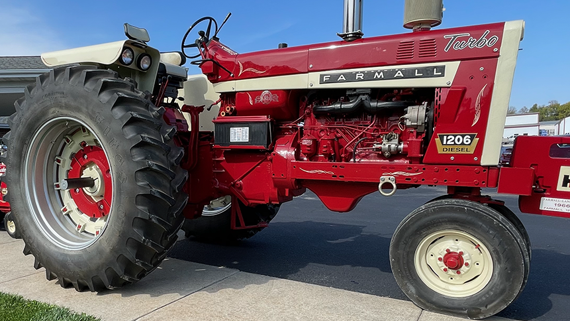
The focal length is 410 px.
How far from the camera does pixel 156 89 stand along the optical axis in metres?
3.59

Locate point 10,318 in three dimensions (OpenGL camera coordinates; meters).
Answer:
(-1.67, -0.96, -2.31)

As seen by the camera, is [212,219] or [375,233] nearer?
[212,219]

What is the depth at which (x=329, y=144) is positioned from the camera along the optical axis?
3.15 metres

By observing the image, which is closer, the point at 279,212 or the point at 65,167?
the point at 65,167

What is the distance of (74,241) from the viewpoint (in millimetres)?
3110

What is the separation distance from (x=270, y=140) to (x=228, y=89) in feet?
1.92

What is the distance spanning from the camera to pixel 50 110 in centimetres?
292

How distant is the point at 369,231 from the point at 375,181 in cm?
293

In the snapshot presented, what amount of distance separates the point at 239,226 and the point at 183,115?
4.43 ft

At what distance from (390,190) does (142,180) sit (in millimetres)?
1673

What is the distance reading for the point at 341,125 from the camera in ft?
10.4

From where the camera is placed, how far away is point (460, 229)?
2708 mm

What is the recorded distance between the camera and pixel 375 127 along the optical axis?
10.1ft

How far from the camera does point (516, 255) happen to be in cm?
263

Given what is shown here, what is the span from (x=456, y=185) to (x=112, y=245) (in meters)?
2.31

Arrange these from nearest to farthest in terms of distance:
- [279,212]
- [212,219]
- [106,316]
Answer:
[106,316] → [212,219] → [279,212]

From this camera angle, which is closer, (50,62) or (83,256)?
(83,256)

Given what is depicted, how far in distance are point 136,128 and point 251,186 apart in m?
1.06

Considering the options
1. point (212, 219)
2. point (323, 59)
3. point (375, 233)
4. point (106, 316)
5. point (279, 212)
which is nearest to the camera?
point (106, 316)

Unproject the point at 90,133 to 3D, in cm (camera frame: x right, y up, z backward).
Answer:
(-164, 22, -321)

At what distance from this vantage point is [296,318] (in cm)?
261

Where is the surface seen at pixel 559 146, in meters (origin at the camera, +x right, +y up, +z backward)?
(1.76, 0.11, -3.01)
